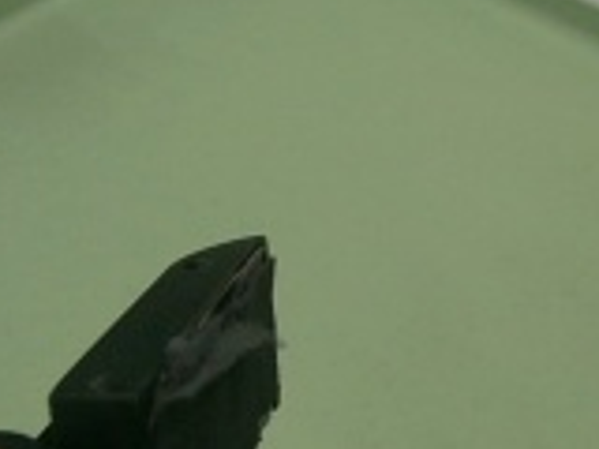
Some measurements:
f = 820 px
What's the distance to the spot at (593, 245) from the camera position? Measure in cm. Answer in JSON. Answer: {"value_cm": 20.4}
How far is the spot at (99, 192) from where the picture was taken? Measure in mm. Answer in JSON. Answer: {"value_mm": 268}
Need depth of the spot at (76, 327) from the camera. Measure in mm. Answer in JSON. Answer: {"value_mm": 235}
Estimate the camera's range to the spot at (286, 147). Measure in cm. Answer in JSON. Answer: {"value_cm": 25.9}
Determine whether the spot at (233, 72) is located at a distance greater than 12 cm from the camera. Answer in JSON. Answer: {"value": true}
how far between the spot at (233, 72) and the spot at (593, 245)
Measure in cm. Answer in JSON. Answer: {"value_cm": 14.2}
